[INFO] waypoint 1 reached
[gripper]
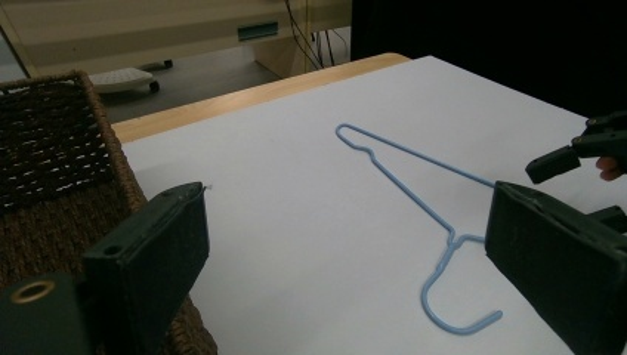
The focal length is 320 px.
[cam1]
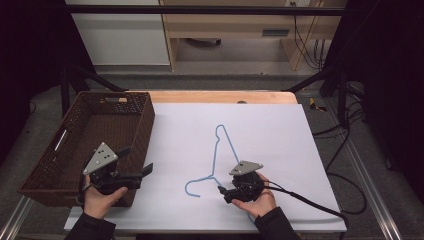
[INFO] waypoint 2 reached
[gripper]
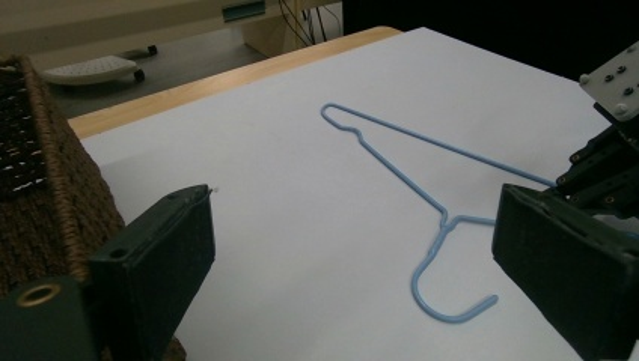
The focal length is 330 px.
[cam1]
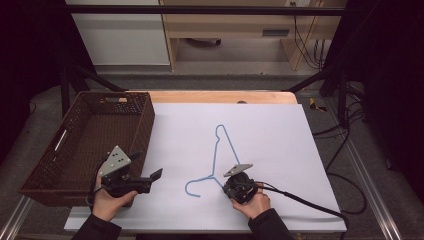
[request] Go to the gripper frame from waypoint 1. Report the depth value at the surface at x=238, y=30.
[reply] 149.4 centimeters.
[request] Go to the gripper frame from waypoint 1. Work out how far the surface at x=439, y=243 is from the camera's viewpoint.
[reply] 30.4 centimeters.
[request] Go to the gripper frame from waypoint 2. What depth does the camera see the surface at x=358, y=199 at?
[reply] 31.1 centimeters.
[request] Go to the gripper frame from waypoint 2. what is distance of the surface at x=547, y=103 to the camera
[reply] 44.0 centimeters.
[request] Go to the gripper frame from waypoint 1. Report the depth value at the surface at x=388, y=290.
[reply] 26.4 centimeters.
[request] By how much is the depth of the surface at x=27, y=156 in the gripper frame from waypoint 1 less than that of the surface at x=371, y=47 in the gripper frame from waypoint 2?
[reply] 28.0 centimeters.
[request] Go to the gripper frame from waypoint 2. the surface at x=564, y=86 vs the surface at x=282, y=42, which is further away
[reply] The surface at x=282, y=42.
